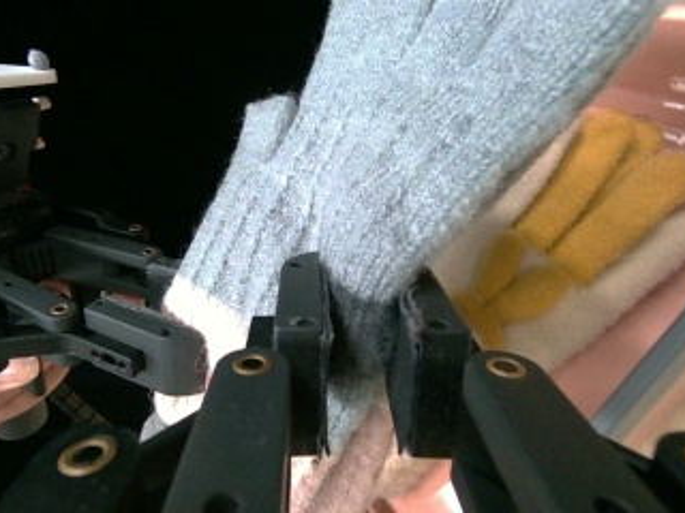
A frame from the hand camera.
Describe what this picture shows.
A black robot gripper holds a grey knitted glove, with yellow and cream knitted items lying on a pinkish surface behind it and another black robot arm to the left.
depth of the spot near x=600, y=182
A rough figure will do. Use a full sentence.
Relative to the camera, the spot near x=600, y=182 sits at a depth of 0.19 m.
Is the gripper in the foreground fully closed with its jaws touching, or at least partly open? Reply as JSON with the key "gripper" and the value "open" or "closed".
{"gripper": "open"}
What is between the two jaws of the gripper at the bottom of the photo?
grey knitted fabric
